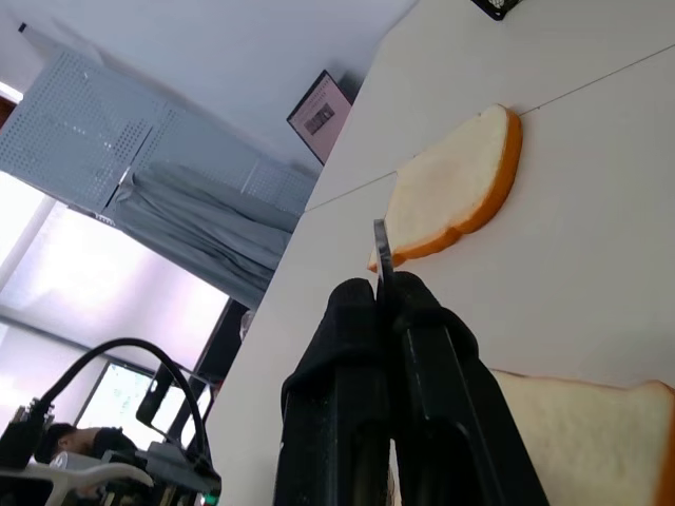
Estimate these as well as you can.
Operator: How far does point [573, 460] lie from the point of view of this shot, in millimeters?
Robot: roughly 135 millimeters
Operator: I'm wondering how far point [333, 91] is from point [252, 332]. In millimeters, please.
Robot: roughly 590 millimeters
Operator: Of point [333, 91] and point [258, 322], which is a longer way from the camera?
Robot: point [333, 91]
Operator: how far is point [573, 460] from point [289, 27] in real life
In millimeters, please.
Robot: roughly 935 millimeters
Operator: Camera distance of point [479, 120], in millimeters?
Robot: roughly 289 millimeters
